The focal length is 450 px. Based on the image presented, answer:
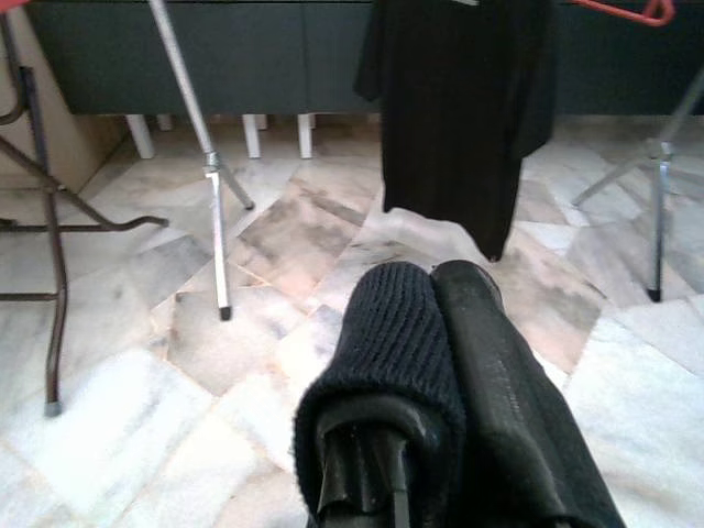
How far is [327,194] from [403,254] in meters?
0.362

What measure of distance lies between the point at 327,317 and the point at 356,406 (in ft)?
3.251

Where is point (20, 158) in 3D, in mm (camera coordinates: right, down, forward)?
(-587, -178, 799)

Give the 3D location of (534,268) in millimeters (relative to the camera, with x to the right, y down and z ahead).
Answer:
(481, 26, 1186)

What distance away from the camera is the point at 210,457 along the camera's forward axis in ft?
2.692

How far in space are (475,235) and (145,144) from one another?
1.185 meters

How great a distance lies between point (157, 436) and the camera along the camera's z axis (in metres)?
0.847

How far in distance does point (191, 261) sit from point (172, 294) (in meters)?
0.122

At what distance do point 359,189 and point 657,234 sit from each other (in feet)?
2.699

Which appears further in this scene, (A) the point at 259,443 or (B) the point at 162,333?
(B) the point at 162,333

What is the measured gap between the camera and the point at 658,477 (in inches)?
31.03

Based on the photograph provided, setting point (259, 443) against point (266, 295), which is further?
point (266, 295)

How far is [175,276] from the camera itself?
1153 millimetres

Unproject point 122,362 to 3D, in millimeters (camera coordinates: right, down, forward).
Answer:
(-490, 221, 963)

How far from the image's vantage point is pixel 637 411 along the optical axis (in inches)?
34.59

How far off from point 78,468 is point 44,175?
537mm

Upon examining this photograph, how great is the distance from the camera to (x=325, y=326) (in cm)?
103.3

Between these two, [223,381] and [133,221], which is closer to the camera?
[223,381]

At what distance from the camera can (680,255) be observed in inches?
48.71

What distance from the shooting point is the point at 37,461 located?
0.822 meters

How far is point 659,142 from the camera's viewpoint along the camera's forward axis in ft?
3.435
